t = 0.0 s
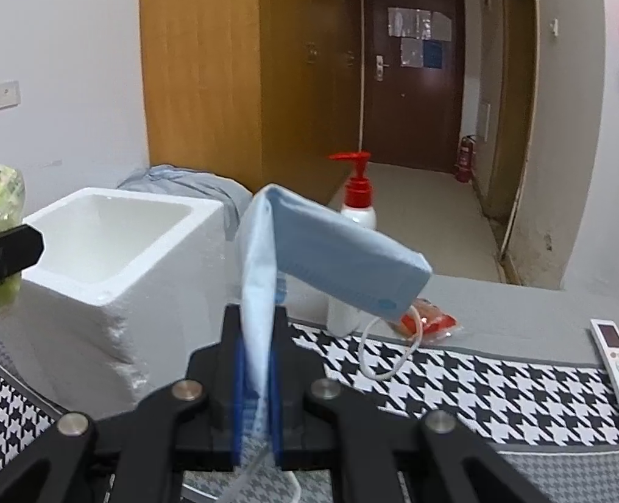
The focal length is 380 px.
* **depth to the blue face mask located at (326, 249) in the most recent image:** 0.14 m
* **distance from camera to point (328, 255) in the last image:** 0.14 m
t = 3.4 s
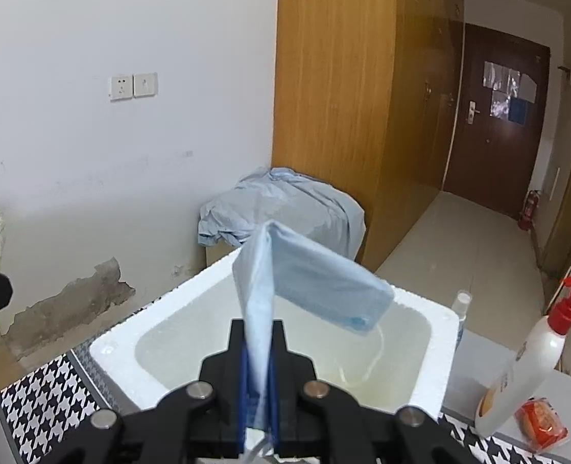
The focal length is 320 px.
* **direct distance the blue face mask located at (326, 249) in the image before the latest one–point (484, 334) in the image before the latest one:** 0.36 m
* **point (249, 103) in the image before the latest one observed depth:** 1.37 m
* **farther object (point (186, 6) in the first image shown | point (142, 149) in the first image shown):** Point (142, 149) in the first image shown
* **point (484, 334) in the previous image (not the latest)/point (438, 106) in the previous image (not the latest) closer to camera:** Point (484, 334) in the previous image (not the latest)
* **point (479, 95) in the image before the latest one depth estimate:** 3.20 m
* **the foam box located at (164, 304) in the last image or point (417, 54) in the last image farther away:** Point (417, 54) in the last image
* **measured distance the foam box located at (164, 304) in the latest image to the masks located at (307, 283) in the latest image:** 0.10 m
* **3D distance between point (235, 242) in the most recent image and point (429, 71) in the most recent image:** 1.54 m
